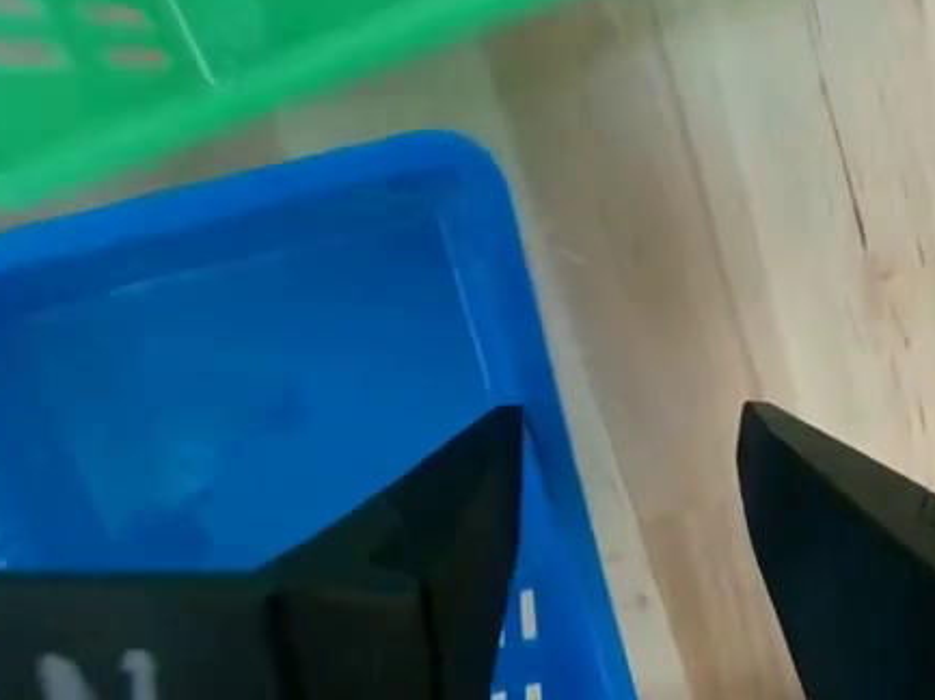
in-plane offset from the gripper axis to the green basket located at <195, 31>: Left by 7.8 cm, up by 5.9 cm.
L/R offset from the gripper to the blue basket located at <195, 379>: Left by 8.3 cm.
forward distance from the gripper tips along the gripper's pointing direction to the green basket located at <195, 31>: 4.0 cm.
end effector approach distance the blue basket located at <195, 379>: 2.7 cm.
